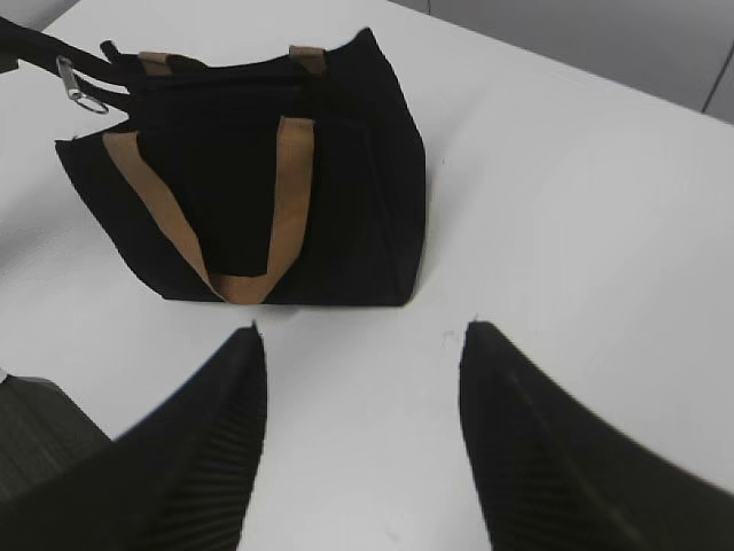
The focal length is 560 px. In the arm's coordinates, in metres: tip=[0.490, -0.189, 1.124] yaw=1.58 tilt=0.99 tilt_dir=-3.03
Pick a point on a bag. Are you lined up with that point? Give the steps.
Bag: at (334, 172)
Going straight down, the gripper lands at: (429, 533)
Gap right in the image ~ -0.045 m
Gap up in the image ~ 0.217 m
Image right, in the arm's axes = (cos(yaw), sin(yaw)) = (cos(1.58), sin(1.58)) = (-0.009, 1.000)
Image up, in the arm's axes = (-sin(yaw), cos(yaw)) = (-1.000, -0.009)
Move = gap right * image right + gap up * image up = -0.045 * (-0.009, 1.000) + 0.217 * (-1.000, -0.009) = (-0.217, -0.047) m
New position = tip + move = (0.490, -0.189) + (-0.217, -0.047) = (0.273, -0.236) m
Length of the move = sqrt((-0.217)**2 + (-0.047)**2) = 0.222 m
Lined up (within 0.02 m)? 0.222 >= 0.02, so no
